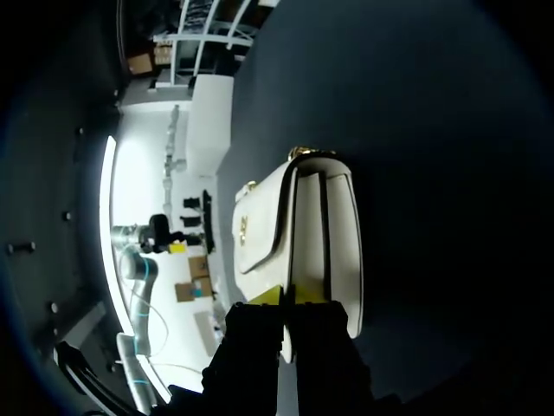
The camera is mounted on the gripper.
(1) Please tell me the depth of the dark table near 424,129 as seen from the camera.
A. 0.05 m B. 0.08 m
Solution: B.
(2) Along the optical axis, what's the offset from the spot at pixel 388,109 to the spot at pixel 158,162?
A. 1.47 m B. 2.32 m
Solution: B.
(3) how far away is the spot at pixel 207,311 from the camera in this shot
A. 2.58 m B. 11.88 m C. 4.29 m D. 7.14 m
Solution: A.
(4) what is distance of the spot at pixel 215,309 to the camera
A. 9.79 m B. 2.29 m C. 6.03 m D. 3.71 m
Solution: B.
(5) How far off is the spot at pixel 293,82 from whoever took this picture?
A. 0.20 m B. 0.11 m C. 0.06 m
Solution: A.
(6) Would you say the spot at pixel 312,119 or the spot at pixel 209,310 is farther from the camera?
A. the spot at pixel 312,119 B. the spot at pixel 209,310
Solution: B.
(7) Judging from the image, how far is the dark table near 424,129 from the spot at pixel 293,82?
A. 0.14 m B. 0.19 m C. 0.07 m D. 0.10 m
Solution: B.
